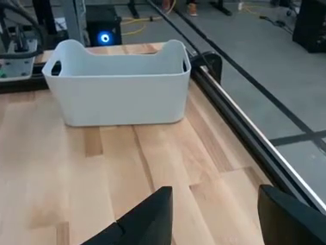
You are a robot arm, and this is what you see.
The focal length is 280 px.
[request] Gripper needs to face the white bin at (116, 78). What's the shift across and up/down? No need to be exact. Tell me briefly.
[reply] 11 centimetres left and 2 centimetres up in the gripper's frame.
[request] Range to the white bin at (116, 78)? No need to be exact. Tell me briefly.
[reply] About 36 centimetres from the camera.
